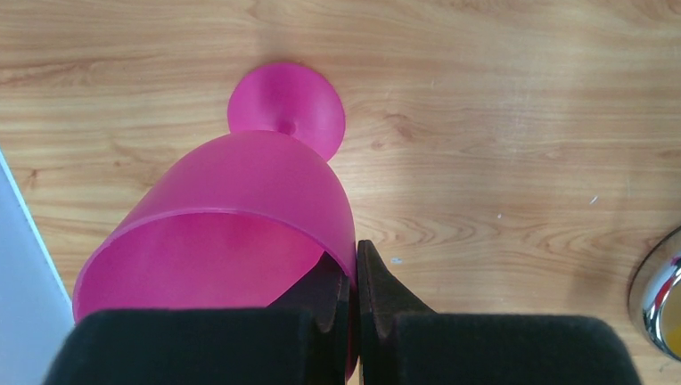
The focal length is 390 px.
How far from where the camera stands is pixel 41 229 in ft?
1.03

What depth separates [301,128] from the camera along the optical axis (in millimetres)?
237

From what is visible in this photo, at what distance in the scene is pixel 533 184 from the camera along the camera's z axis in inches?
10.13

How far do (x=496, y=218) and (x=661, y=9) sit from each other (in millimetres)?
153

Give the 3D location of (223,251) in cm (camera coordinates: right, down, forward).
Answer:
(-4.5, 2.3, 14.9)

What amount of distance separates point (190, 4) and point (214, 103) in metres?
0.06

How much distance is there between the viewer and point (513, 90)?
0.759 ft

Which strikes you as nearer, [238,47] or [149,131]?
[238,47]

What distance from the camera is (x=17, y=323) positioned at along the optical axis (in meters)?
0.35

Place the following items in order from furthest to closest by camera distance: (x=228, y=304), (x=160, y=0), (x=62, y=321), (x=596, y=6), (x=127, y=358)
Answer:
(x=62, y=321) > (x=160, y=0) > (x=596, y=6) > (x=228, y=304) > (x=127, y=358)

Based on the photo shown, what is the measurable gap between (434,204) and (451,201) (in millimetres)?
12

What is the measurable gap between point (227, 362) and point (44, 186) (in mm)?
341

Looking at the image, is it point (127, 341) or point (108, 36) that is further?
point (108, 36)

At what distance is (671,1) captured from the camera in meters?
0.20

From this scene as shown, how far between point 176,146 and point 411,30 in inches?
6.86

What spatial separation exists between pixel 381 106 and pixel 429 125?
3.3cm

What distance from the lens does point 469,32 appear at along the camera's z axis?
219 mm

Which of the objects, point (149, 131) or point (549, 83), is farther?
point (149, 131)

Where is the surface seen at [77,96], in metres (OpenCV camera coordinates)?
(-0.175, -0.064, 0.261)

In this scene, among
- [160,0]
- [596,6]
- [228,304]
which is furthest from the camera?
[160,0]

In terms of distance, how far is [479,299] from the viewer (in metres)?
0.31

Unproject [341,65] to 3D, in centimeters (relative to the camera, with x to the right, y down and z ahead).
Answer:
(0.1, -7.8, 23.5)

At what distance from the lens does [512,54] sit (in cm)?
22.2
